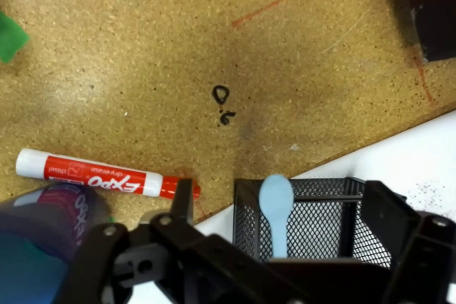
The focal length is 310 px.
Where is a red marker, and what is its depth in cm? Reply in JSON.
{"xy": [98, 173], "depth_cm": 20.2}
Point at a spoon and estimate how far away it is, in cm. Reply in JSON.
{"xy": [276, 202], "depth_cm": 16.1}
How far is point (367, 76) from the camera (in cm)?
25.0
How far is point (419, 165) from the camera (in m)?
0.270
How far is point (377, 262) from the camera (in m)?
0.242
